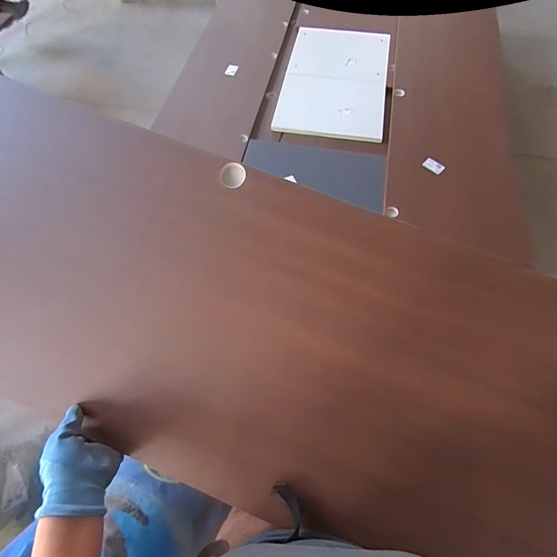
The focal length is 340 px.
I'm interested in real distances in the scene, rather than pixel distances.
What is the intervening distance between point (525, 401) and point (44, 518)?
1.879ft

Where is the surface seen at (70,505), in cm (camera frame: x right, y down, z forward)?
(-22.3, 24.4, 36.3)

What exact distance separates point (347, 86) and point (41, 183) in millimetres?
1390

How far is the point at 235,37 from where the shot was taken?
1510mm

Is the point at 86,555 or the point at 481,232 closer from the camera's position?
the point at 86,555

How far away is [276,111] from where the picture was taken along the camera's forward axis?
4.187 ft

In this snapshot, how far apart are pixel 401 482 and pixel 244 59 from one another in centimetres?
157.3

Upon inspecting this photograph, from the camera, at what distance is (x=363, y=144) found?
120.2 cm

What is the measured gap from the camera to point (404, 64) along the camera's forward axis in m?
1.367

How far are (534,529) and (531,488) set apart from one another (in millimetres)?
44

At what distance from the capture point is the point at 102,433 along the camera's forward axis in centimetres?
46.6

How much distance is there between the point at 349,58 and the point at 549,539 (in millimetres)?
1633

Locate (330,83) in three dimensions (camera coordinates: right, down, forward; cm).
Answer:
(21.1, -79.2, 136.8)

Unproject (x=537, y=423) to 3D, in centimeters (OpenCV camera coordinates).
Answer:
(32.1, 17.9, 41.7)

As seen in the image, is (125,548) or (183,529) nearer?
(125,548)

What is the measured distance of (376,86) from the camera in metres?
1.337

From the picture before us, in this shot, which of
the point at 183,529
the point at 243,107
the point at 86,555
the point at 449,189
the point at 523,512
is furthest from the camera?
the point at 243,107

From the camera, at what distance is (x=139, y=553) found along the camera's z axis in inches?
32.82

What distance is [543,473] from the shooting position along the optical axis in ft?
1.320

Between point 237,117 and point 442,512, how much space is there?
125.8cm

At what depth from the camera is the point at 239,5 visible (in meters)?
1.664

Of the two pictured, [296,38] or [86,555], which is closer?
[86,555]

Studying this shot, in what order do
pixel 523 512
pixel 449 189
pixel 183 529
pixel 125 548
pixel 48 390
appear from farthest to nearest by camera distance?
pixel 48 390
pixel 449 189
pixel 183 529
pixel 125 548
pixel 523 512
